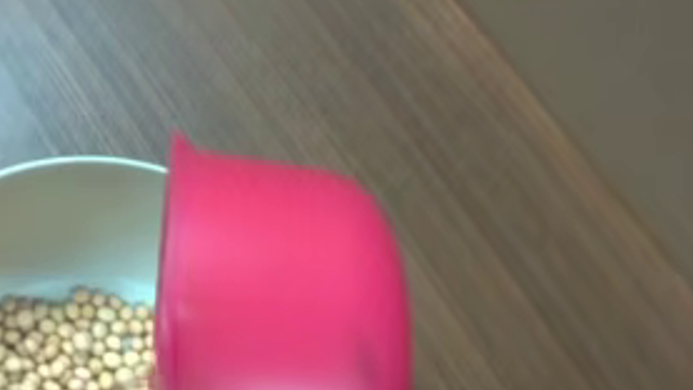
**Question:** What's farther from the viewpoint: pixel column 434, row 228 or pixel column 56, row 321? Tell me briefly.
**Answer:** Pixel column 434, row 228, by depth.

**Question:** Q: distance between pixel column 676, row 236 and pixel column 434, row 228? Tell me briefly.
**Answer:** 14.0 centimetres

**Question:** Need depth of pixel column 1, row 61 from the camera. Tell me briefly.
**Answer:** 39.4 centimetres, roughly.

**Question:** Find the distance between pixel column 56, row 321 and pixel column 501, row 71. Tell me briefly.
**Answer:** It's about 32.0 centimetres.

